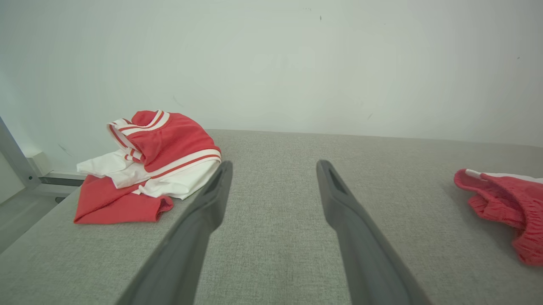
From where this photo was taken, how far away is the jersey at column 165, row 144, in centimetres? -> 27.8
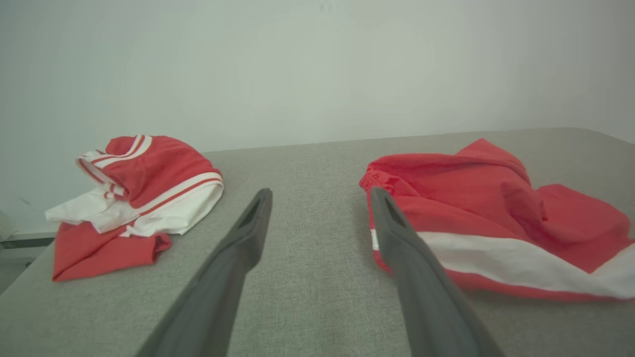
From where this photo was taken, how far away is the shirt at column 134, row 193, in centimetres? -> 25.6
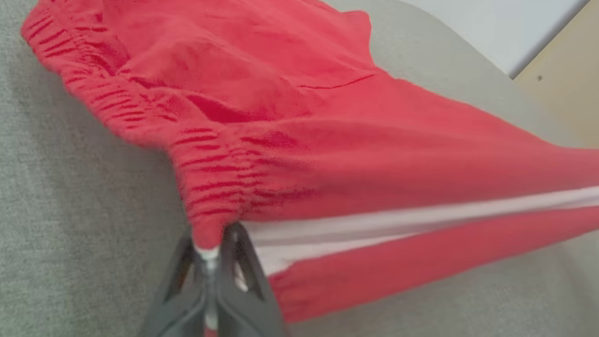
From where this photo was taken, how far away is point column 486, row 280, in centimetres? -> 27.9
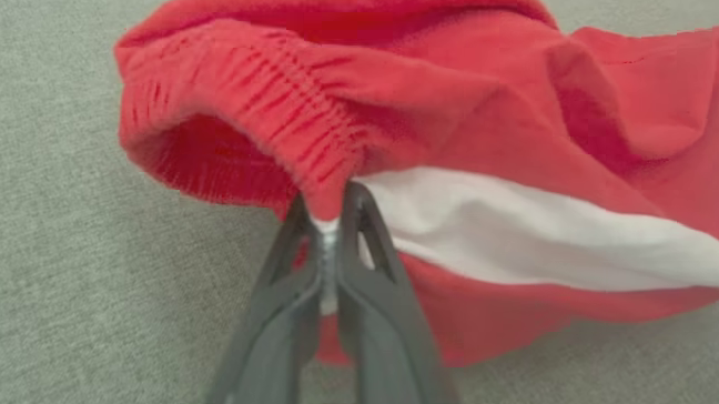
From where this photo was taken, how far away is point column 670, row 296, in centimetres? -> 16.9
